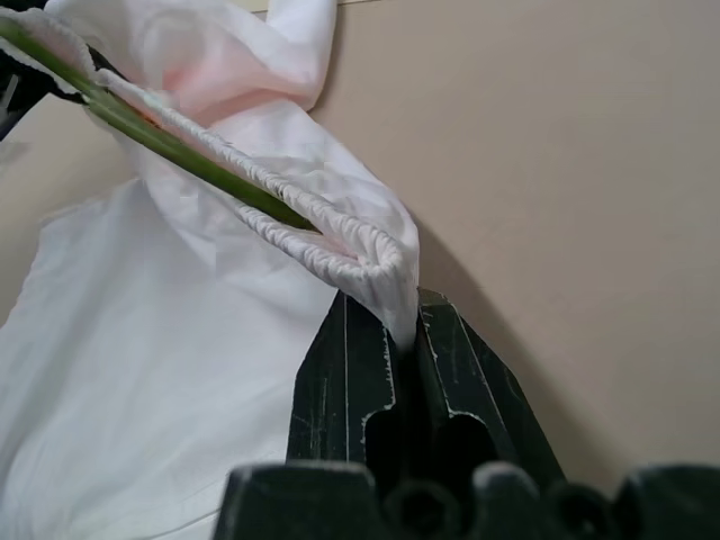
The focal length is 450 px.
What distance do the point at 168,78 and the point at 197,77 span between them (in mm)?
13

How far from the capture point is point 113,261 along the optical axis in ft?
0.88

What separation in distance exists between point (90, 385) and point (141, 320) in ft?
0.18

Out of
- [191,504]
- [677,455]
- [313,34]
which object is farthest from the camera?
[313,34]

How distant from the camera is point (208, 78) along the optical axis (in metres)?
0.20

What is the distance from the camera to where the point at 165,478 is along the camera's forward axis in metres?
0.17

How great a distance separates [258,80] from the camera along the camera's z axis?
8.30 inches

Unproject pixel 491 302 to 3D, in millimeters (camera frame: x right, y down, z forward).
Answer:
(45, 11, 150)

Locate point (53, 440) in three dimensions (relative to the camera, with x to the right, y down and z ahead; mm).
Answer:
(-149, 84, 217)

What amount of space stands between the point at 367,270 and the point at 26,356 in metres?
0.29

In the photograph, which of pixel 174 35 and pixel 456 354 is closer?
pixel 456 354

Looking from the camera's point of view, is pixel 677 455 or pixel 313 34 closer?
pixel 677 455

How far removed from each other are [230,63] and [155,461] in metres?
0.18

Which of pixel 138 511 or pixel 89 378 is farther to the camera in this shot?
pixel 89 378

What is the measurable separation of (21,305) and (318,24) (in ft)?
0.88

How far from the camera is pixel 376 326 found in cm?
6.6

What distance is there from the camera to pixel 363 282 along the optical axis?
0.219 feet

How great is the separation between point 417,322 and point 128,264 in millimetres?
230

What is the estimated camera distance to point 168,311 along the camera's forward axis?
19.8 cm

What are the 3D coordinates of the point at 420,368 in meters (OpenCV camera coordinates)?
(0.009, 0.014, 0.064)

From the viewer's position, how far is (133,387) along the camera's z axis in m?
0.21

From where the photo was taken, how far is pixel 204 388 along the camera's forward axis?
172 mm

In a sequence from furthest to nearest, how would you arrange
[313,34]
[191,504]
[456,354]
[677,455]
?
[313,34]
[191,504]
[677,455]
[456,354]
